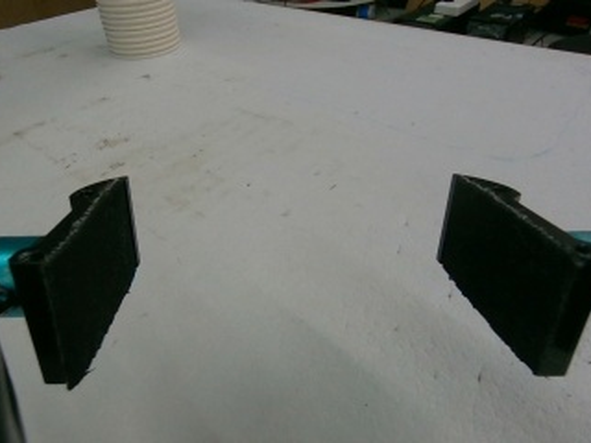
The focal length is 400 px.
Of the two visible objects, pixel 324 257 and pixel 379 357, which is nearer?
pixel 379 357

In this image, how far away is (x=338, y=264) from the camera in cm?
16.8

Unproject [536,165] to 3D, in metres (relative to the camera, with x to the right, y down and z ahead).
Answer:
(0.124, -0.029, 0.221)

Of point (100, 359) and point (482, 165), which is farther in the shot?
point (482, 165)

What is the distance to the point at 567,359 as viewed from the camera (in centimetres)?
7.7

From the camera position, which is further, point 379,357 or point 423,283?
point 423,283

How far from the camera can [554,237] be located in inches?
2.99

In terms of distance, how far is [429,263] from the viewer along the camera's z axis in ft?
0.55

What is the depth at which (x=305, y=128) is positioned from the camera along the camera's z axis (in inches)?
10.16

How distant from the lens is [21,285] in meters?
0.06

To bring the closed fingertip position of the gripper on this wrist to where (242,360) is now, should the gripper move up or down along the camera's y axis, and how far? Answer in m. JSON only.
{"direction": "down", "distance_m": 0.039}

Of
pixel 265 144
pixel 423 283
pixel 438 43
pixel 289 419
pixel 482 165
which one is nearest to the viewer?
pixel 289 419

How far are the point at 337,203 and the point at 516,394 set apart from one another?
0.10 m

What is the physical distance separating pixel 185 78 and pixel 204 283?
232 mm

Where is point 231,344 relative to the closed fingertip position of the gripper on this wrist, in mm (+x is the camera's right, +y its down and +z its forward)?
(-20, 35, 27)

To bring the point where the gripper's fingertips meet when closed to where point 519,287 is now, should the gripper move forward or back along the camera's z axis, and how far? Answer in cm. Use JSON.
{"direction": "back", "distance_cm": 3.0}

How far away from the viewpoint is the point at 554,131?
24.4 cm

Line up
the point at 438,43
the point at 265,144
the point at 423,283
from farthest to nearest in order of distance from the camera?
the point at 438,43, the point at 265,144, the point at 423,283

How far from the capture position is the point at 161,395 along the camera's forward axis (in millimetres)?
124

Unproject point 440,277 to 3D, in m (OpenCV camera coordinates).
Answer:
(0.056, 0.022, 0.162)

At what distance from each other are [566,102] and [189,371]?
0.921 feet

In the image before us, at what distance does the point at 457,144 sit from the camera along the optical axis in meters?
0.24

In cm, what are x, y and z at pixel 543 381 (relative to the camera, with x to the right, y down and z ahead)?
(7.6, 4.9, 13.0)

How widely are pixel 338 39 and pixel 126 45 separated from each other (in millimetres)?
203

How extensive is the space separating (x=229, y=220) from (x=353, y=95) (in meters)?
0.16

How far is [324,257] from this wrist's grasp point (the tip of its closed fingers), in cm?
6.1
